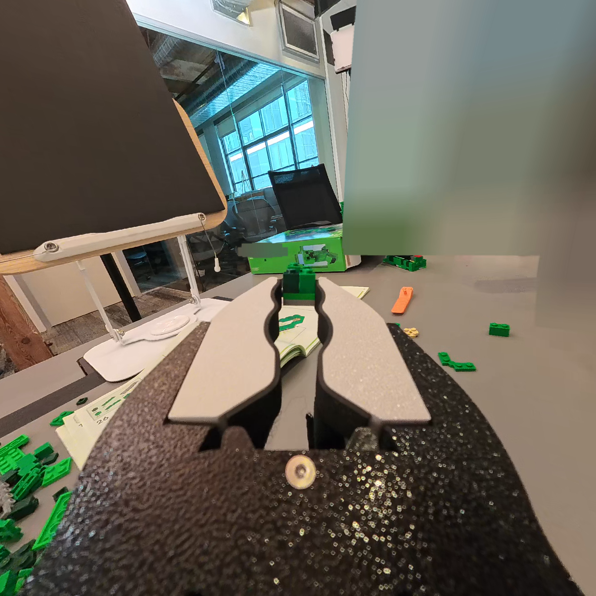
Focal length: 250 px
- how far between point (277,78) and point (201,170)
(A) 872.3 cm
(B) 497.9 cm
(C) 284.1 cm
- (B) 497.9 cm
- Find the depth of point (16,449).
(A) 86.7 cm
(B) 44.4 cm
(C) 22.8 cm
- (C) 22.8 cm
- whats closer to the camera point (335,320) or point (371,418)
(A) point (371,418)
(B) point (335,320)
- (A) point (371,418)
